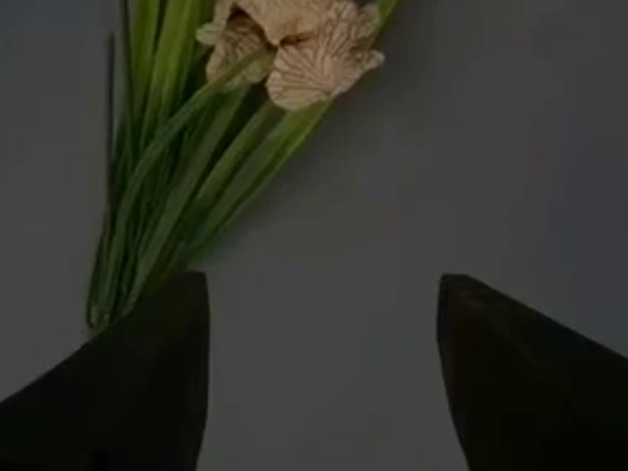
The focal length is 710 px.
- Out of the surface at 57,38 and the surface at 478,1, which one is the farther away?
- The surface at 57,38.
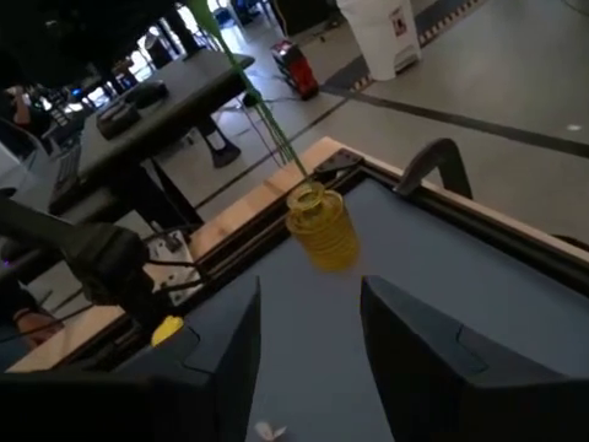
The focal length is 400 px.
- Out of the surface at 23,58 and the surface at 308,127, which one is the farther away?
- The surface at 308,127.
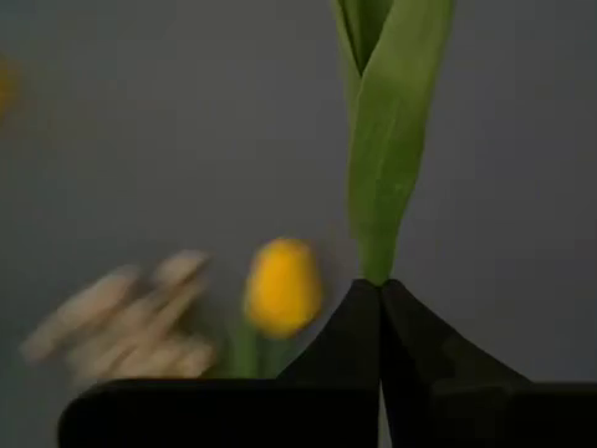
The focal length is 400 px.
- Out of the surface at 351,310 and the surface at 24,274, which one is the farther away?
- The surface at 24,274.
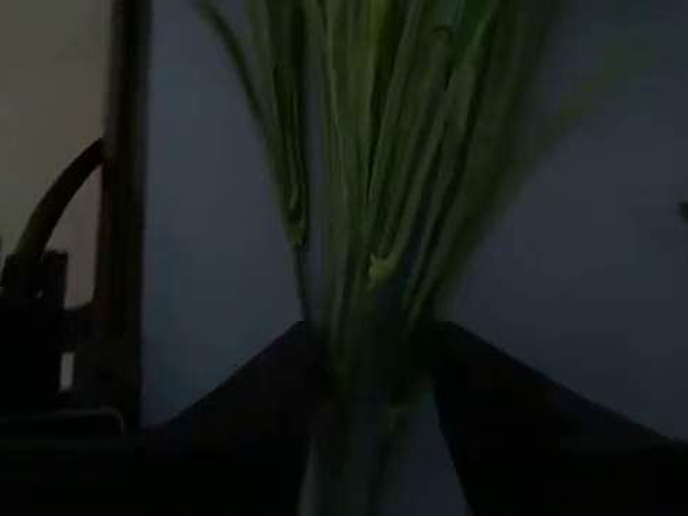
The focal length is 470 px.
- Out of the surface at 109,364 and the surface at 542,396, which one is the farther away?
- The surface at 109,364.
